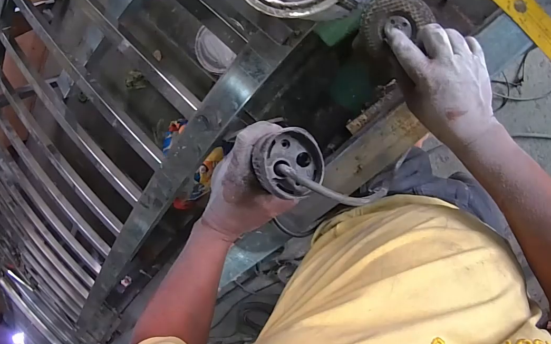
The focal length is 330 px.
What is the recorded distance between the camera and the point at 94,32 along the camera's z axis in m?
0.530

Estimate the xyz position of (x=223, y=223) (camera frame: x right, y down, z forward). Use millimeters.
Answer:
(-58, 57, 355)

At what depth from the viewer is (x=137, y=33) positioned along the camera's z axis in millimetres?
1266

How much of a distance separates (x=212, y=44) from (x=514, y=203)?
1.587 ft

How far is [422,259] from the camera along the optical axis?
251mm

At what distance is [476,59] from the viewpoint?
0.866 ft

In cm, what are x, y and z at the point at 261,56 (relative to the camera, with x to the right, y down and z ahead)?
(-1.9, -14.4, 38.8)

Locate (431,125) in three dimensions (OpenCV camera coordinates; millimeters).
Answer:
(152, -47, 289)

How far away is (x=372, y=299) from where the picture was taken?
0.745 feet

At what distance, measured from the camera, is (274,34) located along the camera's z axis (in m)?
0.344

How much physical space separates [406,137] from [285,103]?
210 millimetres

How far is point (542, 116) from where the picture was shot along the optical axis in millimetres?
863

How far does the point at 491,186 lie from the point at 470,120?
0.229ft

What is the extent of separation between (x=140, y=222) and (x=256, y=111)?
12.09 inches

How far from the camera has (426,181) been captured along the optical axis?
44.7 cm

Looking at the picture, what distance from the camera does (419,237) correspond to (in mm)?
275
